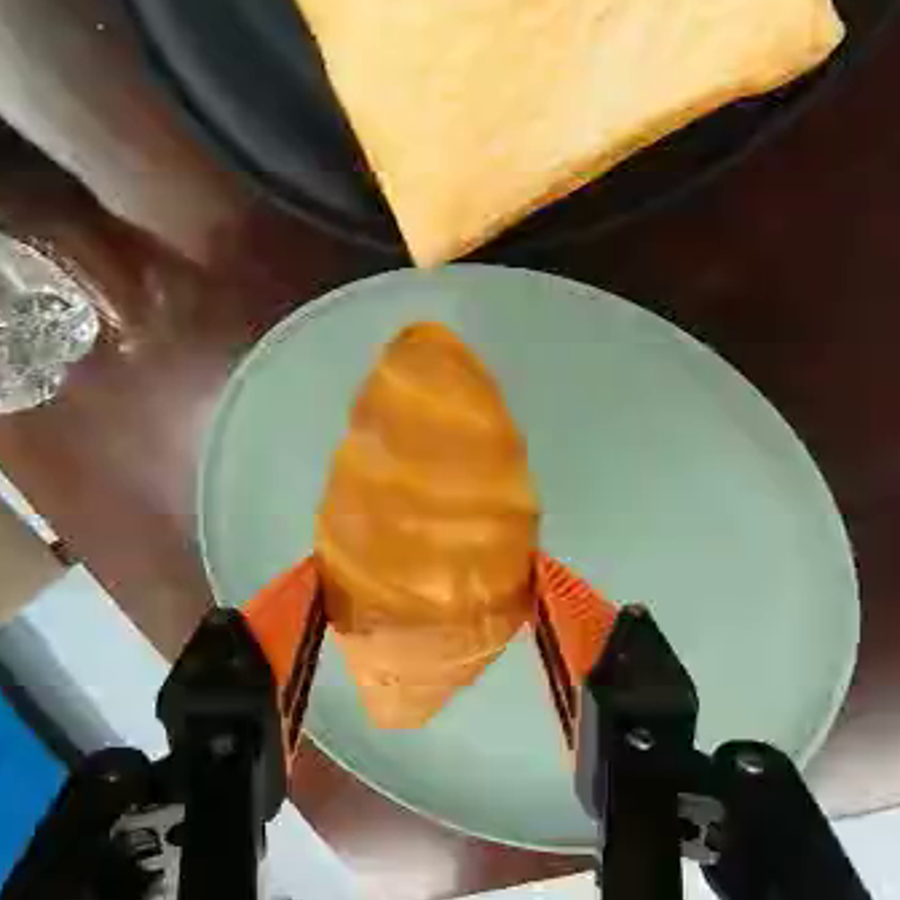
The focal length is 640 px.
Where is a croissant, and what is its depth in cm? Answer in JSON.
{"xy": [432, 515], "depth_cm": 16.4}
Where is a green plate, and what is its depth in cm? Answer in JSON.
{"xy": [687, 502], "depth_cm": 21.8}
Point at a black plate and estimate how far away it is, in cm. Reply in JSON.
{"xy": [223, 33], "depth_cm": 21.3}
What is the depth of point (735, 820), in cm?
11.2
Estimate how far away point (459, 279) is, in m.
0.205
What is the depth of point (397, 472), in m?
0.163
